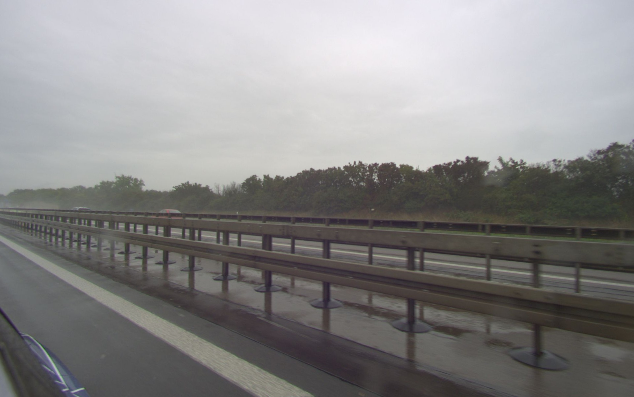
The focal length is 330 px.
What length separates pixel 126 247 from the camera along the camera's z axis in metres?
10.2

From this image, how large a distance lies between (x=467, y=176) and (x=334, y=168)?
1477cm

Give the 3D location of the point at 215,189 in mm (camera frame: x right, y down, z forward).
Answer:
(-15425, -1283, 52738)

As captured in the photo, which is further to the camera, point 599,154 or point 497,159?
point 497,159

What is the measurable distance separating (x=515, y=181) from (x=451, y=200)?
16.4 ft

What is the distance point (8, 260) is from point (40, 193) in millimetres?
7098

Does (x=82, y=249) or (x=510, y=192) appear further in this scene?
(x=510, y=192)

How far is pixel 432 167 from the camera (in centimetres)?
3048

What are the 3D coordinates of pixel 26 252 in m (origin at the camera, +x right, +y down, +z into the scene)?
(-9.39, 1.75, 10.84)

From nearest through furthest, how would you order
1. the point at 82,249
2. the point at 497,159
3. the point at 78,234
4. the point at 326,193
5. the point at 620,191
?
the point at 82,249, the point at 78,234, the point at 620,191, the point at 497,159, the point at 326,193

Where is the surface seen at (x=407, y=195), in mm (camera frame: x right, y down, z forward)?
(8944, -158, 30745)

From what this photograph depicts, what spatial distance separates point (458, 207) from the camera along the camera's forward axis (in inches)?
1091

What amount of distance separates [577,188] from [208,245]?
24.9 m

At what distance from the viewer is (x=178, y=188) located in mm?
60743

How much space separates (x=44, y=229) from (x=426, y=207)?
27500 mm

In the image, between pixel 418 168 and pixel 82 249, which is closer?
pixel 82 249

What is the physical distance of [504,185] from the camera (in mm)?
27548

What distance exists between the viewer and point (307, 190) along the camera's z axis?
39368mm

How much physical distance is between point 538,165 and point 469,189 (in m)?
5.18

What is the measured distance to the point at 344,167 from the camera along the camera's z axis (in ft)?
116

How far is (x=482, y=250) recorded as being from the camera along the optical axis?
11.0 ft

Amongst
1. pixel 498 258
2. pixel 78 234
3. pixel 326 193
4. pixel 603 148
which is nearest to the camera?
pixel 498 258

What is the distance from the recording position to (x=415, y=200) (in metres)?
30.1
